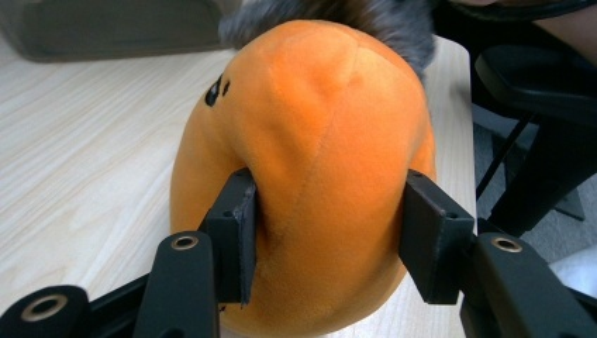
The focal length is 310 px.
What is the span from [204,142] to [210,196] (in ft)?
0.058

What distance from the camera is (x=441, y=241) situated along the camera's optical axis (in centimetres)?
6.8

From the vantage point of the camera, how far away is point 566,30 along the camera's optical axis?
26.3 cm

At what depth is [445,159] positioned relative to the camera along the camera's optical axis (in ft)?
0.893

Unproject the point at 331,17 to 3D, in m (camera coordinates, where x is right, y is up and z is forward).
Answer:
(0.014, 0.062, 0.125)

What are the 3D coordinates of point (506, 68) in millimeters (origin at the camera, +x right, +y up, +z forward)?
(202, 98, 295)

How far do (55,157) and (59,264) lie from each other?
8.1 centimetres

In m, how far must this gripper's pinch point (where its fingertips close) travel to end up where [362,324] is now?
0.105

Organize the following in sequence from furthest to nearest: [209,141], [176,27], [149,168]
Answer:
[176,27]
[149,168]
[209,141]

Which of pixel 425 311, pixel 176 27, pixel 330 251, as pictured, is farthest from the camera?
pixel 176 27

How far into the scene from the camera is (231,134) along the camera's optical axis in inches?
3.48

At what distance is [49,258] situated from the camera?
0.548 ft

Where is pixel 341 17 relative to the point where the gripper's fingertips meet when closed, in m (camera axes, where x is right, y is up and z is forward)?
(0.008, 0.069, 0.010)

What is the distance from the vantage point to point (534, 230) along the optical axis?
41.93 inches

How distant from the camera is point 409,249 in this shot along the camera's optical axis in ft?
0.268

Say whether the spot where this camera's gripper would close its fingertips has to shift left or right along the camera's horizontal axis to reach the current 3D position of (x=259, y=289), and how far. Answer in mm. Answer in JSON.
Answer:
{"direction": "left", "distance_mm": 20}

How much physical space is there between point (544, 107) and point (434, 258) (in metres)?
0.300

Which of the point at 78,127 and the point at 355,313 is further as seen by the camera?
the point at 78,127

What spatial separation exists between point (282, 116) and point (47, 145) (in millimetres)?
216

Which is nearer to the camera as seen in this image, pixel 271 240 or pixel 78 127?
pixel 271 240

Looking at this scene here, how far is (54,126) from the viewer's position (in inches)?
8.74

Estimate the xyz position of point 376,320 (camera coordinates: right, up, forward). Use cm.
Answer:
(4.5, -8.8, 17.7)

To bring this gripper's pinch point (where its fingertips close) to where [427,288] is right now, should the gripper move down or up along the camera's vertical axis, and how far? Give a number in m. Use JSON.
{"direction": "down", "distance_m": 0.021}

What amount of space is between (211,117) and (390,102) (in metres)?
0.054

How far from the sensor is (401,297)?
187 mm

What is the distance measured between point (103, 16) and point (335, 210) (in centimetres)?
27.8

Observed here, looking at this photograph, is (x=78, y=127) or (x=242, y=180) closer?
(x=242, y=180)
